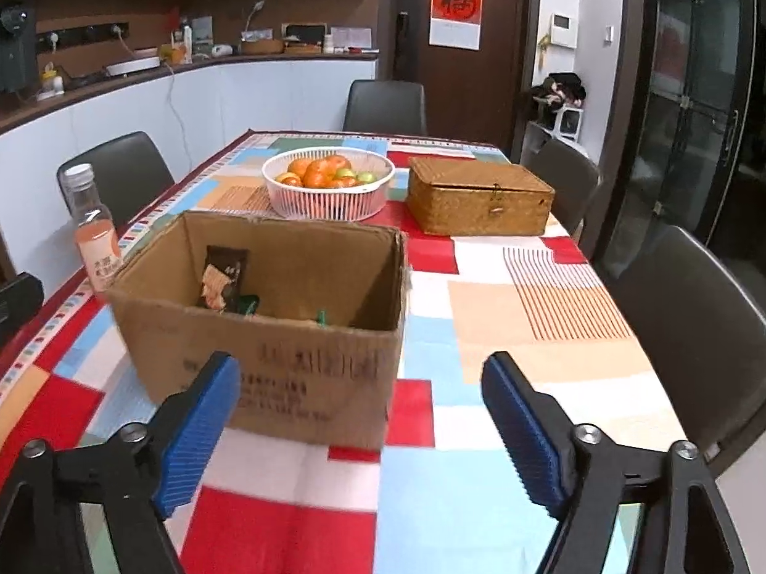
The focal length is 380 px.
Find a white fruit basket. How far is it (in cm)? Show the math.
Location: (359, 202)
Edge pixels: (265, 183), (389, 183)
Size in pixels = 389 - 265 = 124 px
True size ≈ 22.0 cm
Depth = focal length * true size / size in pixels = 380 * 22.0 / 124 = 67.4 cm
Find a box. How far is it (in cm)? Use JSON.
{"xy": [315, 383], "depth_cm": 25.6}
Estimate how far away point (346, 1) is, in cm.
191.6
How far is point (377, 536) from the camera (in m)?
0.24
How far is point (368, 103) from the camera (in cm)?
173.0
